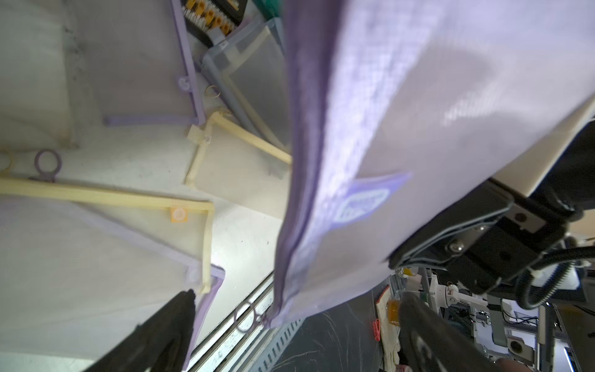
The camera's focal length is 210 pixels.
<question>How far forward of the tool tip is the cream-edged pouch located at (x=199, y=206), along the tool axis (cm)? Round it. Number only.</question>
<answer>19</answer>
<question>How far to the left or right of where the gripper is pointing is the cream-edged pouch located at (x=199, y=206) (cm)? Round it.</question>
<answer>left: 14</answer>
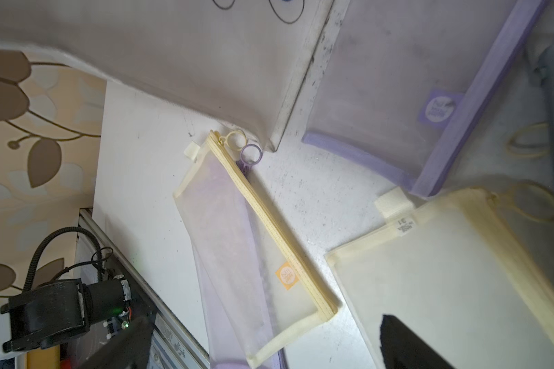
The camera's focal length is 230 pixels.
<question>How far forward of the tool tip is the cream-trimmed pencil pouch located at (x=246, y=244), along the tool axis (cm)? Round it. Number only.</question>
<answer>16</answer>
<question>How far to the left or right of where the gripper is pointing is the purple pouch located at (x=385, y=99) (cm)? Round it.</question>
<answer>right: 10</answer>
